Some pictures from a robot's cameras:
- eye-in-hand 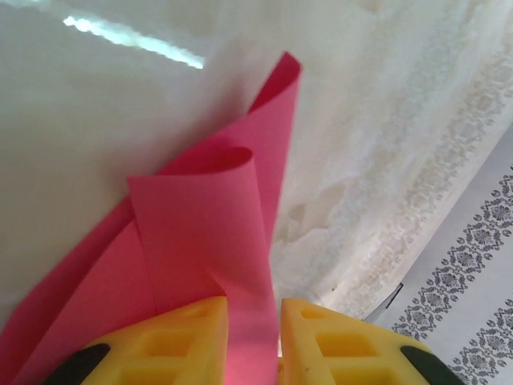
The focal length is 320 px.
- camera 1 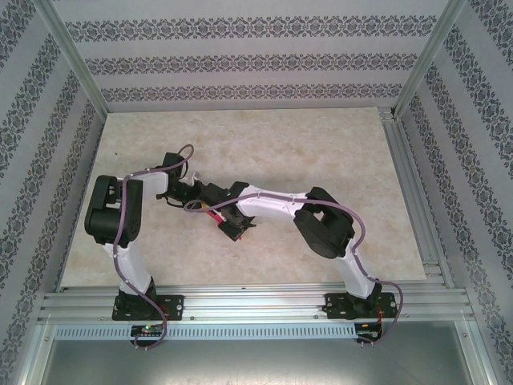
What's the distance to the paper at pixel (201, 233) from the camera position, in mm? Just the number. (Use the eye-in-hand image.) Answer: 74
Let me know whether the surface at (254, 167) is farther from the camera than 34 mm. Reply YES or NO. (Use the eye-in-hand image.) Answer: YES
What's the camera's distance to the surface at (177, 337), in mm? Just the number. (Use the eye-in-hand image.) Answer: 70
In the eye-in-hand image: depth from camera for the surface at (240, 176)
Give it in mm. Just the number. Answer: 68
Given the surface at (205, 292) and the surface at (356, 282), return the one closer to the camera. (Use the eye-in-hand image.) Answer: surface at (205, 292)
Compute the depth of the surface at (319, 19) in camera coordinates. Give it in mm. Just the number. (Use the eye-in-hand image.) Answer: 75
